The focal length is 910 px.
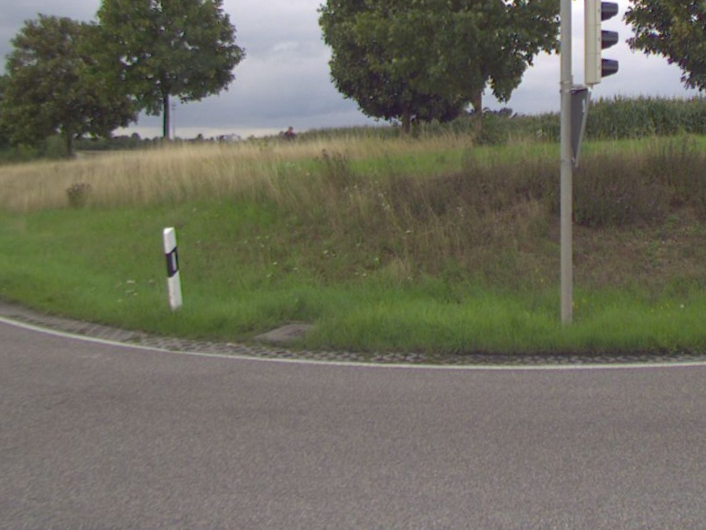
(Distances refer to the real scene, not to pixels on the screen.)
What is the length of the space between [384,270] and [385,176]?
2343 mm

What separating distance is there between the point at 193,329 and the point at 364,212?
14.8ft

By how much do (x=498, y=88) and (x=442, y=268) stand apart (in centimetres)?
806

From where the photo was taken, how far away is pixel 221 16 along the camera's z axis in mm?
40737

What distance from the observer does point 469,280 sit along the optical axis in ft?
34.5

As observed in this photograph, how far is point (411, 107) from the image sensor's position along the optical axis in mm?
41551

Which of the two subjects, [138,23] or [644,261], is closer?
[644,261]

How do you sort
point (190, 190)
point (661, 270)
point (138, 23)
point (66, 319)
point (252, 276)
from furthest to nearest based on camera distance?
point (138, 23)
point (190, 190)
point (252, 276)
point (661, 270)
point (66, 319)

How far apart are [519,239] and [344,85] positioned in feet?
102

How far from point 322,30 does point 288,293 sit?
34.3 meters

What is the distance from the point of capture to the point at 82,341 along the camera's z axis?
850cm

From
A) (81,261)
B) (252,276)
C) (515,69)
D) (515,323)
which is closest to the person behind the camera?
(515,323)

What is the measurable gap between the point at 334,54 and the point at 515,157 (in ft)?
91.7

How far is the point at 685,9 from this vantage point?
22.8 meters

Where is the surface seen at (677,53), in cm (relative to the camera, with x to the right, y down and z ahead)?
(920, -573, 2472)

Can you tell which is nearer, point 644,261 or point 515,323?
point 515,323

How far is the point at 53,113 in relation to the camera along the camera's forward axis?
5679cm

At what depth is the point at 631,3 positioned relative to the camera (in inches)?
1036

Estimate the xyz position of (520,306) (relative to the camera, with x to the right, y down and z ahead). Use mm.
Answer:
(1847, 435, 9929)

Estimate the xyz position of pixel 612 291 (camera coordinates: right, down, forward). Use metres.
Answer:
(3.03, 0.30, 10.46)

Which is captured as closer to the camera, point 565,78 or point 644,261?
point 565,78

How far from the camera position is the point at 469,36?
56.4ft

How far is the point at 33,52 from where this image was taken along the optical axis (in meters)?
57.8
